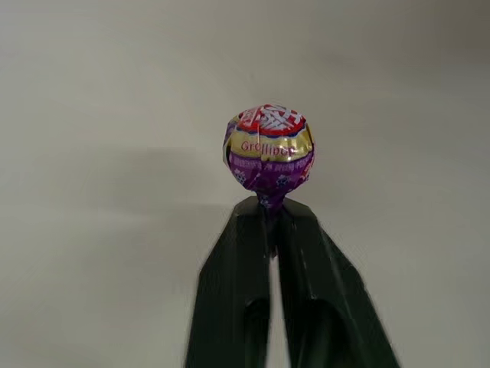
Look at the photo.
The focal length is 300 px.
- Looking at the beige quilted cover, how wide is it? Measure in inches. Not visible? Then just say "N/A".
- N/A
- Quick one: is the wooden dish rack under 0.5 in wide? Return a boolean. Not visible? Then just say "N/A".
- N/A
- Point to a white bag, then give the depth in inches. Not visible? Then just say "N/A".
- N/A
